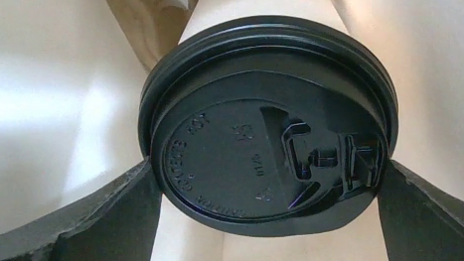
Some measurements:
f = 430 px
<question>Under 6.6 cm from my fingertips to the lid seen at (268, 111)? Yes or no?</question>
<answer>Yes</answer>
